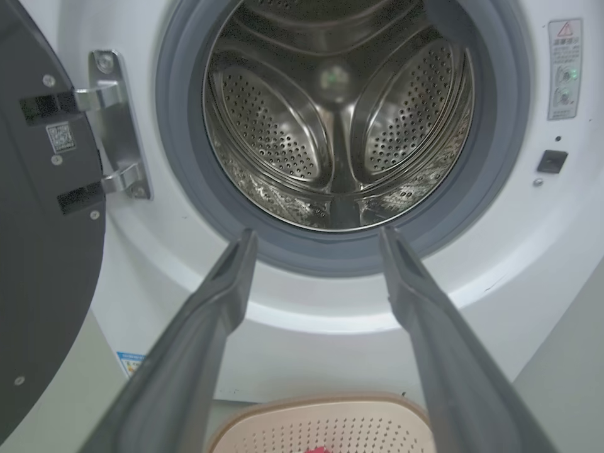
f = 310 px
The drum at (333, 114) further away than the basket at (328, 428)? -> yes
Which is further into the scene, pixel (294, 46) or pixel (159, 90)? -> pixel (294, 46)
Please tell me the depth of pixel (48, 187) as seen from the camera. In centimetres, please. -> about 24.8 centimetres
